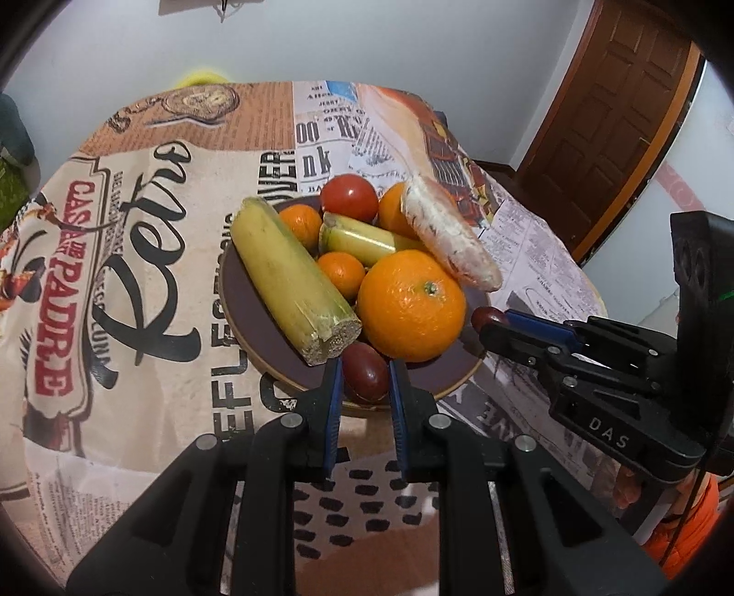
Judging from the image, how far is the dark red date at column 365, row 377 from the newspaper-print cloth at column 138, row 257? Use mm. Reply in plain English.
Estimated: 196 mm.
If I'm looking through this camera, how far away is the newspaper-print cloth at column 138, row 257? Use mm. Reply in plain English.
I'd estimate 165 mm.
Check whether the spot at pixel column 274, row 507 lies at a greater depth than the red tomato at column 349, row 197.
No
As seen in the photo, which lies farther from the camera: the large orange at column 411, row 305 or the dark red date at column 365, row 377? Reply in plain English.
The large orange is the more distant one.
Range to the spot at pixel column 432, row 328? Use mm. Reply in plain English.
Its depth is about 141 mm.
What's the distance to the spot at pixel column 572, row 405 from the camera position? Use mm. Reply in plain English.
Its depth is about 83 mm.
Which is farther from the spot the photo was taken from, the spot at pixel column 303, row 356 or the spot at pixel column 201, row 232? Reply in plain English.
It would be the spot at pixel column 201, row 232.
